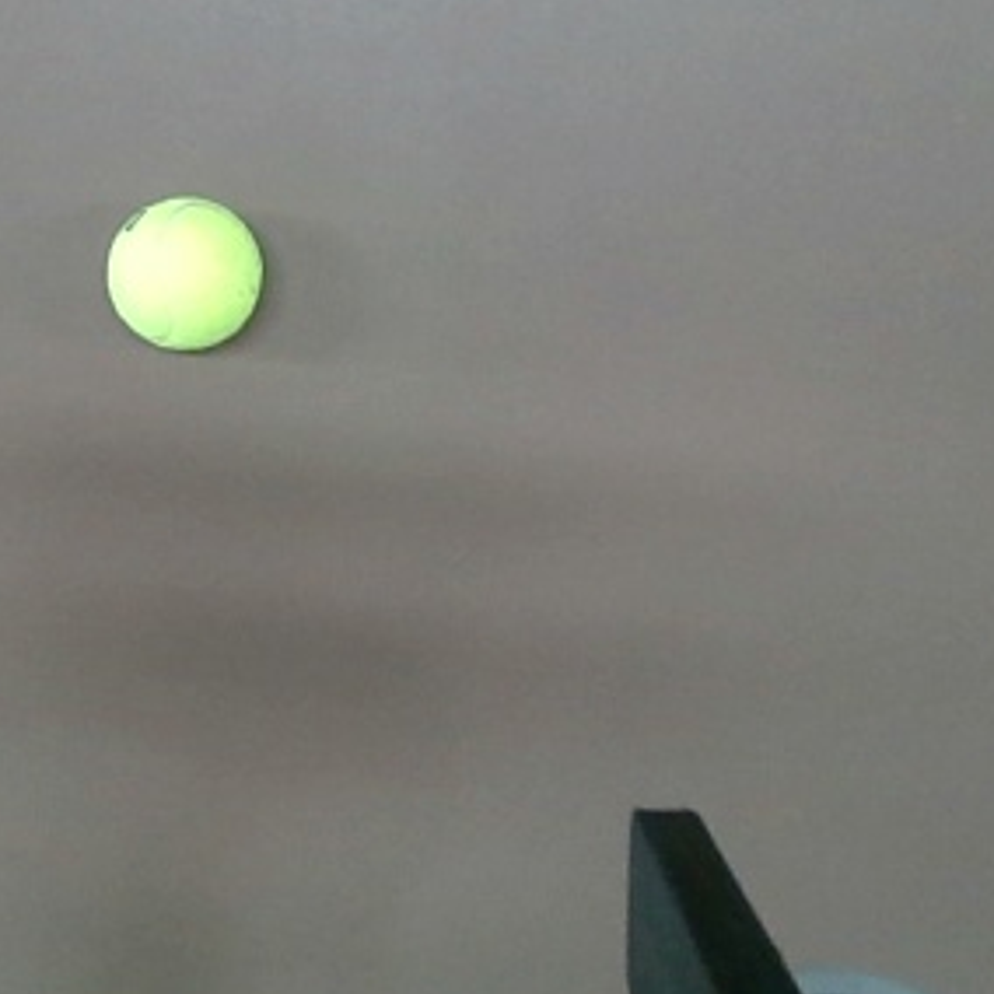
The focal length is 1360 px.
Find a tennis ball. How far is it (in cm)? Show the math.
Position in the image: (187, 260)
Opposite edges: (185, 197), (185, 348)
Span in the image = 348 − 197 = 151 px
Physical span ≈ 6.4 cm
Distance = focal length × physical span / span in the image = 1360 × 6.4 / 151 = 57.6 cm
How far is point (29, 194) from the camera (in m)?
0.616
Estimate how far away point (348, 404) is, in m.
0.621
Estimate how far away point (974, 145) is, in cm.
58.8
